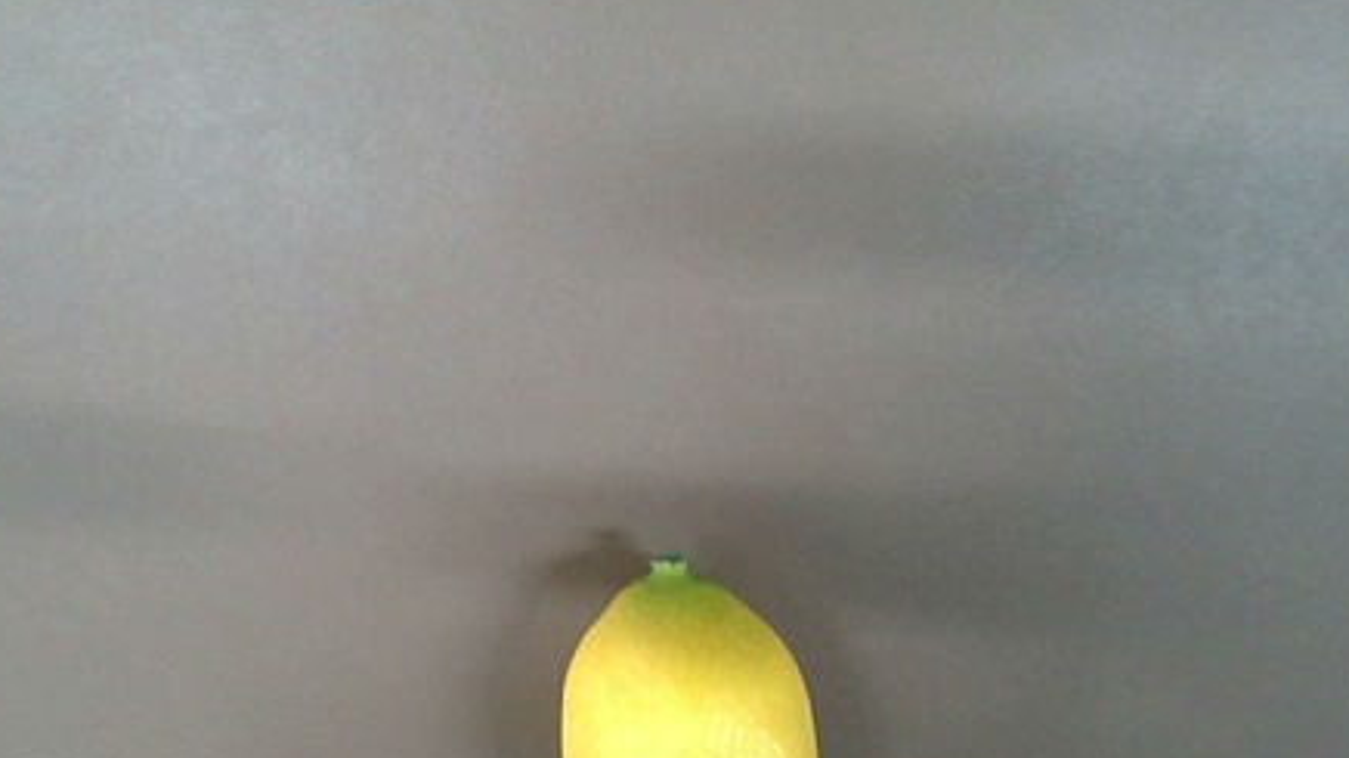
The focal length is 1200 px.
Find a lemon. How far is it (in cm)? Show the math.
Location: (691, 734)
Opposite edges: (564, 745), (815, 745)
Span in pixels = 815 - 564 = 251 px
True span ≈ 5.9 cm
Distance from the camera = focal length * true span / span in pixels = 1200 * 5.9 / 251 = 28.2 cm
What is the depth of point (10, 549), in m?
0.330
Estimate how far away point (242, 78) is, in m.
0.303
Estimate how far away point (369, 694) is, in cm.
33.2
